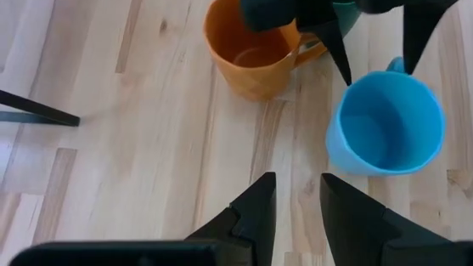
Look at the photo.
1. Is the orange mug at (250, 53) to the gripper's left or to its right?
With respect to the fingers, the orange mug at (250, 53) is located on the left.
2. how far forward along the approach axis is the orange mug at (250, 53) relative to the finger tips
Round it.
The forward distance from the fingertips along the tool axis to the orange mug at (250, 53) is 10 in.
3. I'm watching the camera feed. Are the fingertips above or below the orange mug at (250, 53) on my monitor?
The fingertips appear below the orange mug at (250, 53) in the picture.
